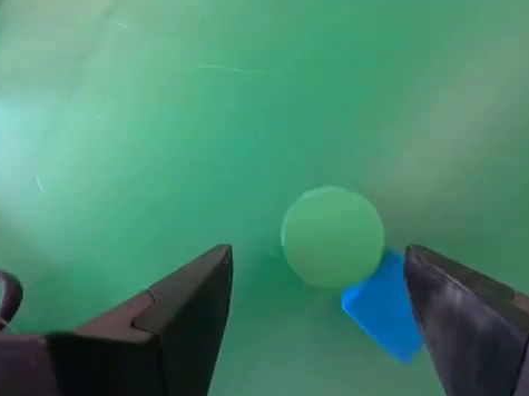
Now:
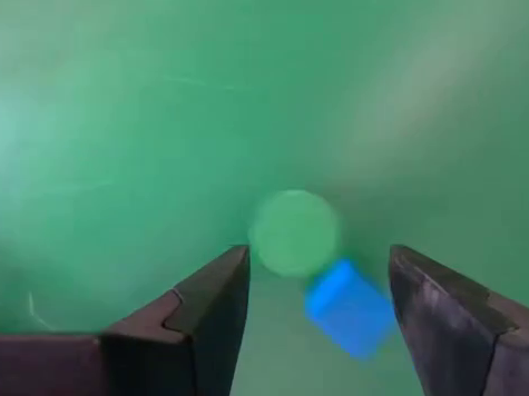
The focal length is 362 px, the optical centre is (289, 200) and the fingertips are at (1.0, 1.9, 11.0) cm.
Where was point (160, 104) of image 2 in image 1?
[192, 92]
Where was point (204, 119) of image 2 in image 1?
[236, 108]
